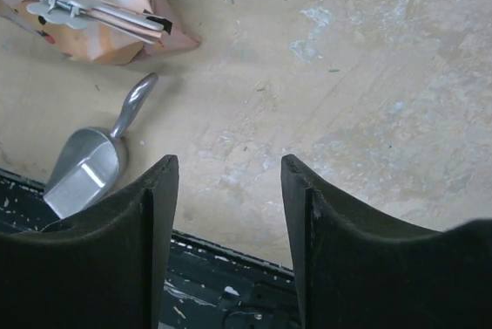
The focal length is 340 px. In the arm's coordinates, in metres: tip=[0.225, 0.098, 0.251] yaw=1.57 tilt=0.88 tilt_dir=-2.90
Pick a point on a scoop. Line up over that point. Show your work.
Scoop: at (91, 161)
Going straight down, the gripper lands at: (292, 128)
Error right in the image ≈ -0.266 m
Error up in the image ≈ -0.047 m
Image right, in the arm's axes = (cos(yaw), sin(yaw)) = (cos(1.57), sin(1.57)) = (0.001, 1.000)
Image up, in the arm's axes = (-sin(yaw), cos(yaw)) = (-1.000, 0.001)
Move = error right × image right + error up × image up = -0.266 × (0.001, 1.000) + (-0.047) × (-1.000, 0.001) = (0.047, -0.266) m
Goal = tip + move = (0.225, 0.098) + (0.047, -0.266) = (0.272, -0.168) m
Distance to move = √(0.047² + (-0.266)²) = 0.270 m
Lined up before moving (within 0.02 m)? 0.270 ≥ 0.02, so no
